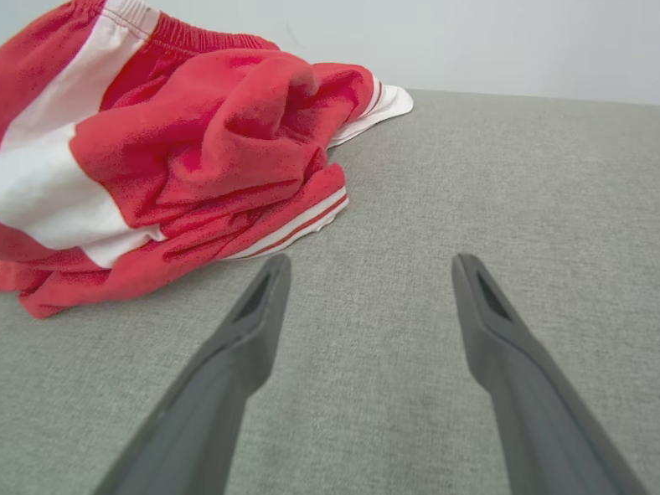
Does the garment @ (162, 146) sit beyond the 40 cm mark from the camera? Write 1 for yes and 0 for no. 0
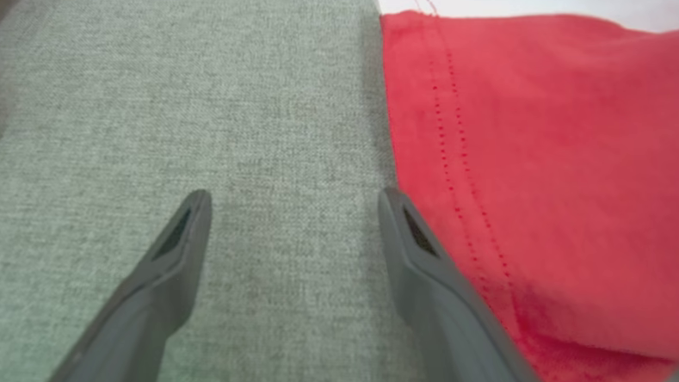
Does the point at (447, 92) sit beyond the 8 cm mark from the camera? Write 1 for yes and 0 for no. 1
